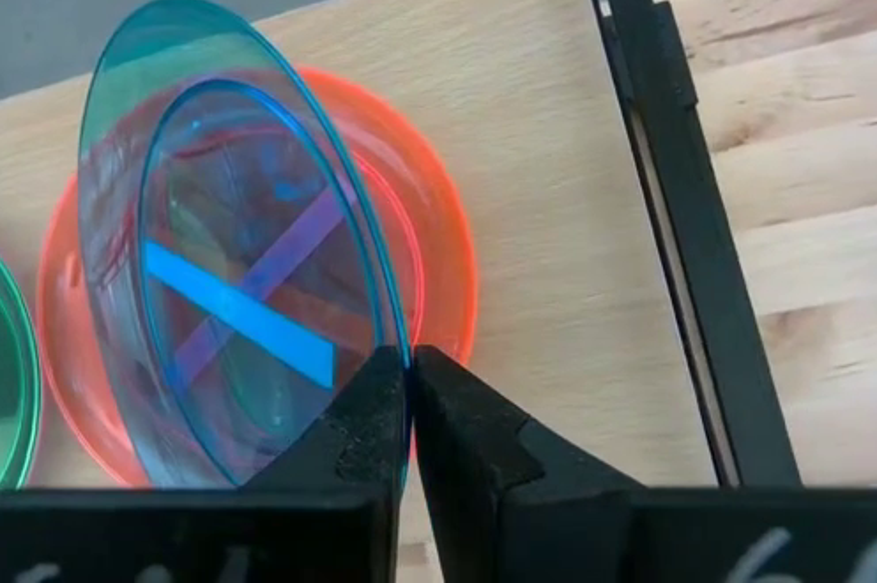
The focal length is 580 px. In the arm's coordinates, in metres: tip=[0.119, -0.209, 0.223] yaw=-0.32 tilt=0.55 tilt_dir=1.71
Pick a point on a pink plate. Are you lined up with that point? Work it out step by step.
Pink plate: pixel (448, 239)
Going straight down, the gripper lands at: (455, 358)
Gap right in the picture ≈ -0.001 m
Gap up in the picture ≈ 0.039 m
Picture right, in the arm's axes = (cos(yaw), sin(yaw)) = (cos(-0.32), sin(-0.32)) = (0.949, -0.315)
Picture up, in the arm's axes = (-sin(yaw), cos(yaw)) = (0.315, 0.949)
Move = gap right * picture right + gap up * picture up = -0.001 * (0.949, -0.315) + 0.039 * (0.315, 0.949) = (0.011, 0.037) m
Goal = tip + move = (0.119, -0.209) + (0.011, 0.037) = (0.130, -0.172) m
Length of the move = sqrt(0.011^2 + 0.037^2) = 0.039 m
Lined up (within 0.02 m)? 0.039 >= 0.02, so no
